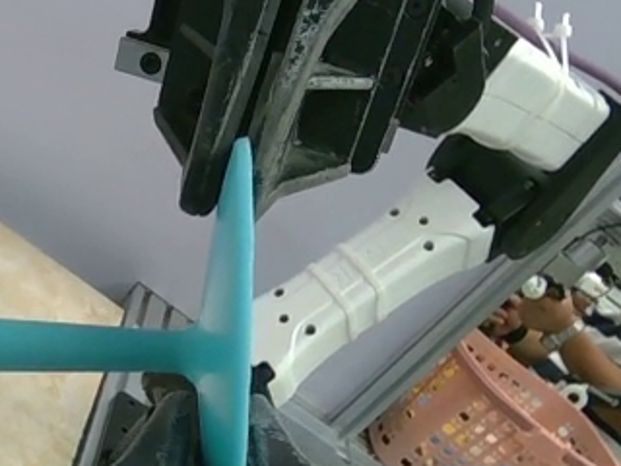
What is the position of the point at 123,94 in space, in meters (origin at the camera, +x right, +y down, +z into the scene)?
(-0.185, -0.136, 0.746)

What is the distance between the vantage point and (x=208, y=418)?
0.117m

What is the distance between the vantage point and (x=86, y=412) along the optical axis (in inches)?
23.28

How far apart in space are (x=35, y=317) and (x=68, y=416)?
0.112 meters

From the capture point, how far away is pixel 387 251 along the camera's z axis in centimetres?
52.9

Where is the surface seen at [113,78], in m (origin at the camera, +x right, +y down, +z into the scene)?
(-0.193, -0.150, 0.740)

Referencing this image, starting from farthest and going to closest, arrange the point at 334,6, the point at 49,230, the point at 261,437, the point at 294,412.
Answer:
the point at 294,412 → the point at 49,230 → the point at 334,6 → the point at 261,437

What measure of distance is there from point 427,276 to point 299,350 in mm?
103

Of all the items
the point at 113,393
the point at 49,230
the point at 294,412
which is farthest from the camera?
the point at 294,412

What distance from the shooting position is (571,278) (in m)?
1.099

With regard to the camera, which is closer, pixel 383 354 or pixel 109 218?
pixel 109 218

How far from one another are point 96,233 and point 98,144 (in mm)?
98

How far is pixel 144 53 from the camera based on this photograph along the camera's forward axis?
21.1 centimetres

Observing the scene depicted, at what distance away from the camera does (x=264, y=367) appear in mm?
482

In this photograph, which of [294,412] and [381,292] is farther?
[294,412]

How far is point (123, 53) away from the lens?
21.0cm

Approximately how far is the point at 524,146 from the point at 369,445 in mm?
541

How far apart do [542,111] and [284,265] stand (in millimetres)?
419

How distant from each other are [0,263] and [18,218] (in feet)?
0.402

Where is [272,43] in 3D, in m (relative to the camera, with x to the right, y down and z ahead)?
(-0.007, -0.035, 0.145)

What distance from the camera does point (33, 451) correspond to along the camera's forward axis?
20.14 inches

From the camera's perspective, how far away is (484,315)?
846 mm

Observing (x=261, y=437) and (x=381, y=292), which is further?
(x=381, y=292)
